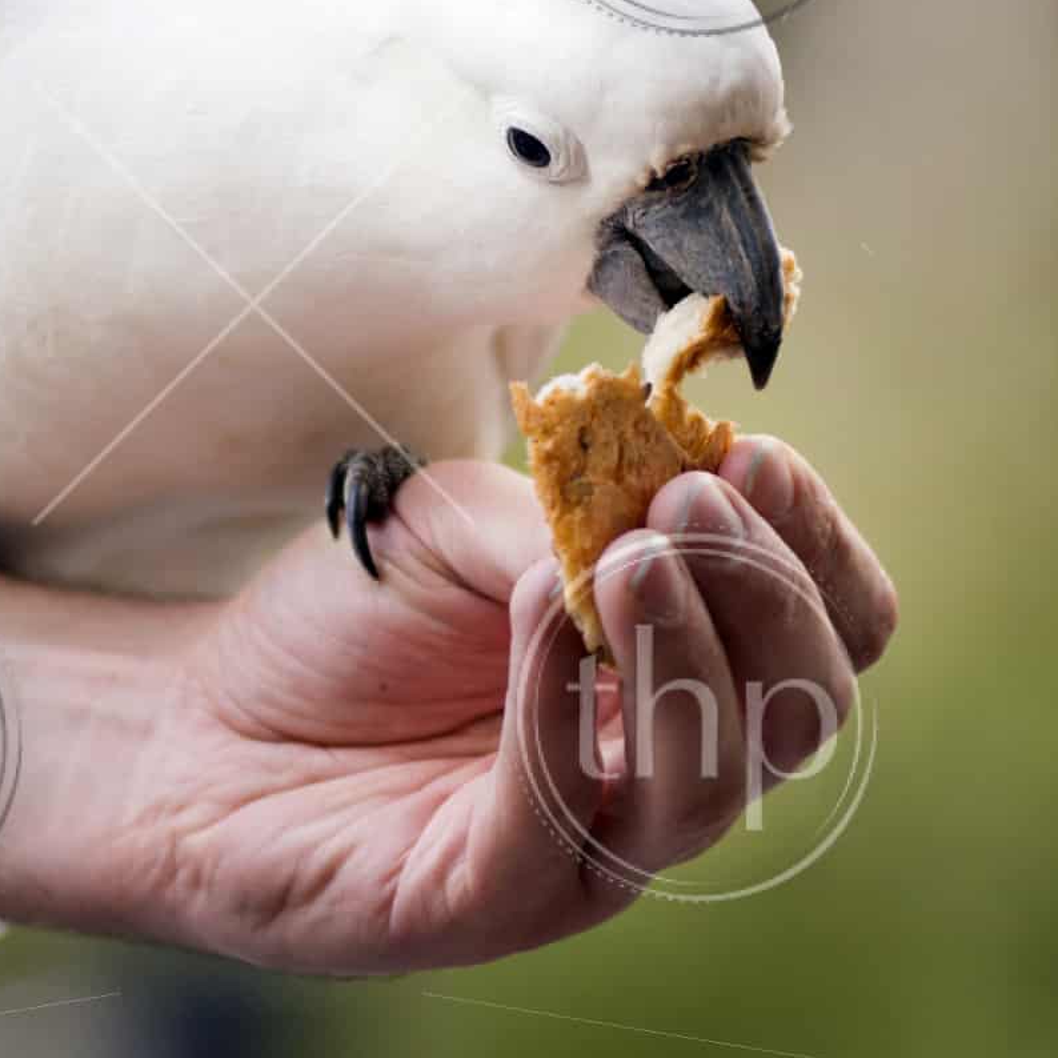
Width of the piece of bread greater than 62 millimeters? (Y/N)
N
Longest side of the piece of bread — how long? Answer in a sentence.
That's around 81 millimeters.
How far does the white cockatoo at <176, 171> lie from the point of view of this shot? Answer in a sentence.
It's about 568 millimeters away.
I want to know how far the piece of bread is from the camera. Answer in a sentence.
That's 499 millimeters.
